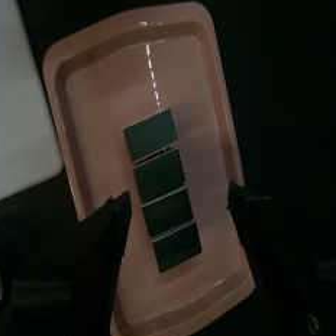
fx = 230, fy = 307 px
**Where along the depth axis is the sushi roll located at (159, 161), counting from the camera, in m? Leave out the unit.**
0.183

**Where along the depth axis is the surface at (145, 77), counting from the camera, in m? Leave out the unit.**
0.208

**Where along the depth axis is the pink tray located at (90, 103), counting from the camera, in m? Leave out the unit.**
0.201

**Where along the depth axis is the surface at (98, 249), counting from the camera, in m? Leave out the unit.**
0.090

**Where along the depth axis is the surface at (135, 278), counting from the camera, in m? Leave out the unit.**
0.214

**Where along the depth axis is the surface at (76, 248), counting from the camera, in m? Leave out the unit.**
0.084

